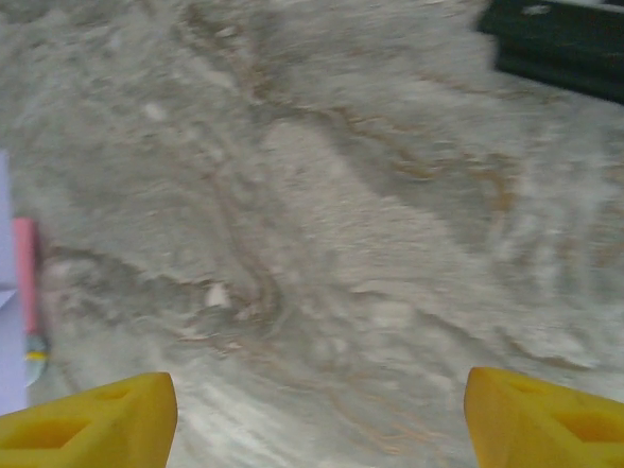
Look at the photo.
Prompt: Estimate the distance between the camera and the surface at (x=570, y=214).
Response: The surface at (x=570, y=214) sits about 185 mm away.

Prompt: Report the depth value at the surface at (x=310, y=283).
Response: The surface at (x=310, y=283) sits about 258 mm away.

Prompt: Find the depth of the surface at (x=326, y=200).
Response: Roughly 258 mm from the viewpoint.

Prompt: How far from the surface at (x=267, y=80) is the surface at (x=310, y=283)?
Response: About 148 mm.

